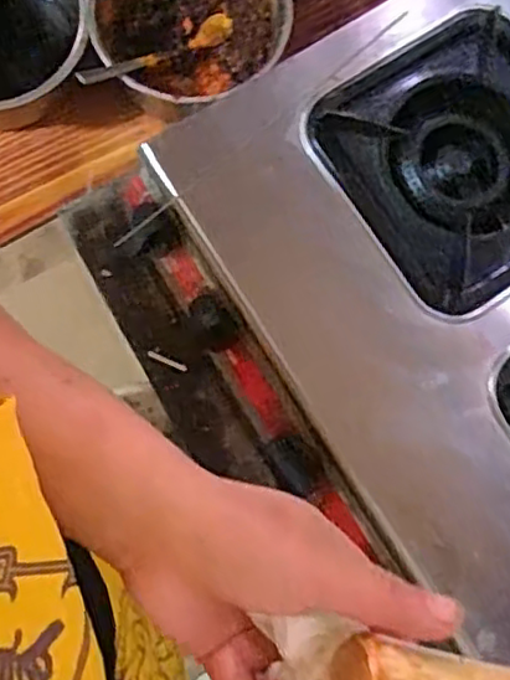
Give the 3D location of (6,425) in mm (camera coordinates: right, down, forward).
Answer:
(-87, 27, 269)

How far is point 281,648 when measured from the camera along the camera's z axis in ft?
1.053

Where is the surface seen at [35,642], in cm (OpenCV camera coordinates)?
(-8.0, 10.5, 29.5)

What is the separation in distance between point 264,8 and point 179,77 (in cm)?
9.4

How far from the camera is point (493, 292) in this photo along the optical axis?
20.40 inches

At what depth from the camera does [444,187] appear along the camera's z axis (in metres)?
0.530

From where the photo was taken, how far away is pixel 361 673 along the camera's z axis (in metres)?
0.301

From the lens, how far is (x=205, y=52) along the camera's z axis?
0.613 m

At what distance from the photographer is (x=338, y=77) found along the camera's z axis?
1.695 feet

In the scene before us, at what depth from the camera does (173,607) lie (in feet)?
1.038

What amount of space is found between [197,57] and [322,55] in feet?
0.483

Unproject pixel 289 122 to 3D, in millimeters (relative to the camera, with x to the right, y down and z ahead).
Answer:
(25, -156, 511)

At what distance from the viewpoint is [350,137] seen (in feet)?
1.710

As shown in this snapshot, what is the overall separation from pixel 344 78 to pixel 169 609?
366mm

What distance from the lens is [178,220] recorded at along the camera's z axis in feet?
1.670
